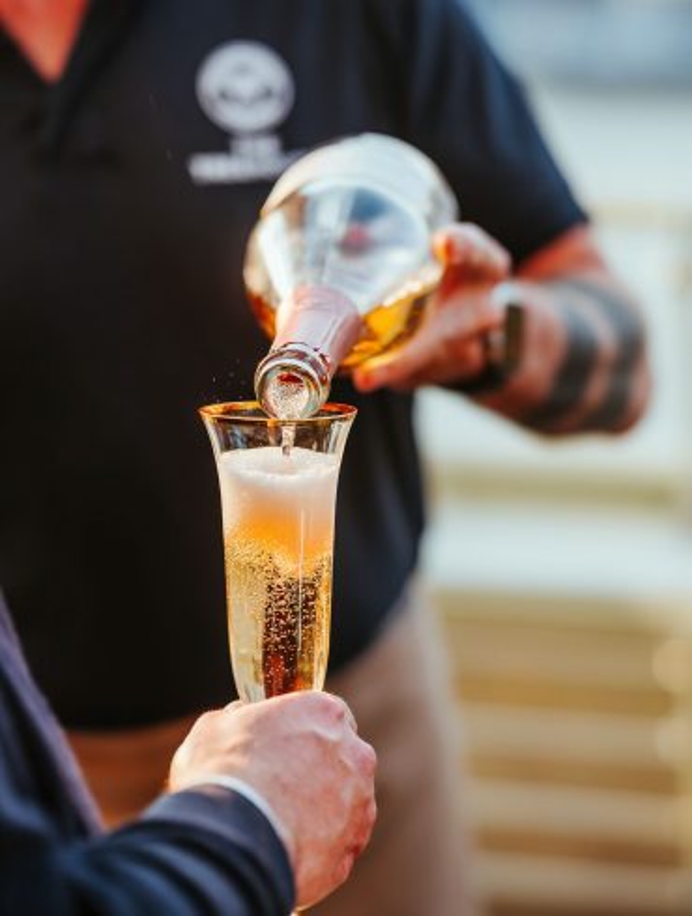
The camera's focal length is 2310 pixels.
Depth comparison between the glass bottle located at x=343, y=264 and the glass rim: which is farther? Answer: The glass bottle.
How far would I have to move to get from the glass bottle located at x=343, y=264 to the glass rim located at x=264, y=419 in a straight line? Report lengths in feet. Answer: Approximately 0.8 feet.
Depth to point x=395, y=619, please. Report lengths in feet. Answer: Approximately 4.4 feet.
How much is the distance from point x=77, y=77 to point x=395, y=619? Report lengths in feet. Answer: Approximately 1.2 feet.
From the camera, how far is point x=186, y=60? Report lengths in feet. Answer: Approximately 4.1 feet.
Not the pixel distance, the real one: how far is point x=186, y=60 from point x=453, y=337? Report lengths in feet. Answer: Approximately 0.7 feet.
